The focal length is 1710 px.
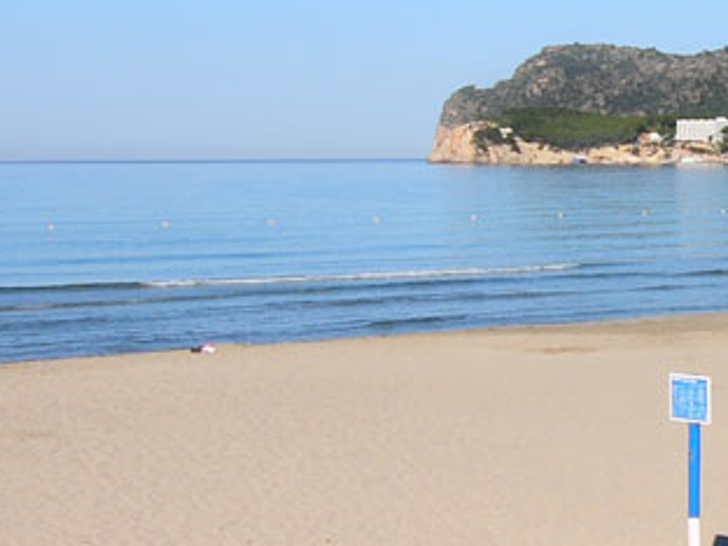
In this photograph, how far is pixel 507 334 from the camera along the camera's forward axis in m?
27.0

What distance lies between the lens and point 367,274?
43289mm

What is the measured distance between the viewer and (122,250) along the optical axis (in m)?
53.8

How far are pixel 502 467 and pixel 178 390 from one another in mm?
6510

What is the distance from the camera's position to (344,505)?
13.1 meters

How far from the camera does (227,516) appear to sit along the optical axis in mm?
12819

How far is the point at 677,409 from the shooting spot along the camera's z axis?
27.5 feet

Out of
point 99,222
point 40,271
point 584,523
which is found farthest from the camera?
point 99,222

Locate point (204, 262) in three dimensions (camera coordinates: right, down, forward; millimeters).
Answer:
(-4293, -279, 47715)

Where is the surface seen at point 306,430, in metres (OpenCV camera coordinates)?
(-0.54, 1.53, 16.77)

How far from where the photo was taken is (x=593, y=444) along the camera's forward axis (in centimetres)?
1544

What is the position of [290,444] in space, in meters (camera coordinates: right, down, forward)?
(-0.66, 1.58, 15.95)

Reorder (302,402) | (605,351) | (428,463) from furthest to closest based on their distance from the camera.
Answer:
1. (605,351)
2. (302,402)
3. (428,463)

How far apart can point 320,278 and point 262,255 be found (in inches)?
386

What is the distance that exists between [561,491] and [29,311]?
22.3 meters

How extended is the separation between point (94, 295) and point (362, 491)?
24.4 m

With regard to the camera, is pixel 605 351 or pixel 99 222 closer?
pixel 605 351

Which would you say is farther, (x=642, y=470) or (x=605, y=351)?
(x=605, y=351)

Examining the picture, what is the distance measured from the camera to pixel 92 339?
1129 inches

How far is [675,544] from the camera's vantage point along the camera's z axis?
36.9 ft

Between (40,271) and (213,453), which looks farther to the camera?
(40,271)

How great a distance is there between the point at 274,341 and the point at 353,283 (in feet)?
40.3

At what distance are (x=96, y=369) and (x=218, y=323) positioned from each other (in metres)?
8.41
